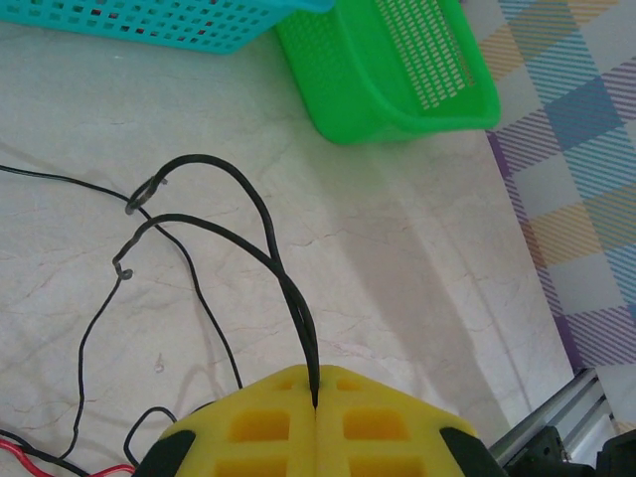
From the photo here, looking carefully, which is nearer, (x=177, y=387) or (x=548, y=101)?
(x=177, y=387)

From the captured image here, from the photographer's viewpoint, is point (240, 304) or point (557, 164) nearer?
point (240, 304)

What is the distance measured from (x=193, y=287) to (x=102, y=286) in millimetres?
56

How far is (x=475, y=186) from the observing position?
1.900ft

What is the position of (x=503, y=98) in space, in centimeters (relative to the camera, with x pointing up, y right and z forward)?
(26.2, 35.4, 71.8)

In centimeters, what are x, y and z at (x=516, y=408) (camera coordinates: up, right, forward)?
(-20.0, 24.2, 45.8)

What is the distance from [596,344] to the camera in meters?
0.627

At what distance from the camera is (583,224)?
63.3 centimetres

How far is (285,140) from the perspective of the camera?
36.6 centimetres

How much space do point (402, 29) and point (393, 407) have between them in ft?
1.827

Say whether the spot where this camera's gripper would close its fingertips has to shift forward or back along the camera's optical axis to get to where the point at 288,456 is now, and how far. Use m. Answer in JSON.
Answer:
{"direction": "back", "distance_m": 0.035}

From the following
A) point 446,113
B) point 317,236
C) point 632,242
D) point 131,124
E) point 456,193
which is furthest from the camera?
point 632,242

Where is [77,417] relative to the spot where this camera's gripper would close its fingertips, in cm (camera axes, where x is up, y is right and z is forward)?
(-5.9, -12.6, 11.2)

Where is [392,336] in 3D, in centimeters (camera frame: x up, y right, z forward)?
(-9.2, 7.6, 37.0)

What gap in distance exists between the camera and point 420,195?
47.8 centimetres

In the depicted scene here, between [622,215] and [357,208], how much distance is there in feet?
1.554

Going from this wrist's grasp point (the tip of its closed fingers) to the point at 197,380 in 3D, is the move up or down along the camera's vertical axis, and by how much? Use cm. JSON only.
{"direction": "down", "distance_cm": 5.5}

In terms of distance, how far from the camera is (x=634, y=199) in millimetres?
582

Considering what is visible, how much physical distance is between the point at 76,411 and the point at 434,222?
0.404 m

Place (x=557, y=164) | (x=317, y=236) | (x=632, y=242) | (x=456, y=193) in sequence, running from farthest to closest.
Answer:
1. (x=557, y=164)
2. (x=632, y=242)
3. (x=456, y=193)
4. (x=317, y=236)

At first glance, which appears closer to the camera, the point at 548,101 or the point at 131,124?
the point at 131,124

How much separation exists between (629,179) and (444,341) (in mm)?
429

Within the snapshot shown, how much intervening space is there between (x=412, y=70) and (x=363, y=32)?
8.2cm

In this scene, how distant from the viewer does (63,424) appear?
201mm

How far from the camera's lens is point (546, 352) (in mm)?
550

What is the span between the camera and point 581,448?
0.523m

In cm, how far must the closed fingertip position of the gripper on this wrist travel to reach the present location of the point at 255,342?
19.8
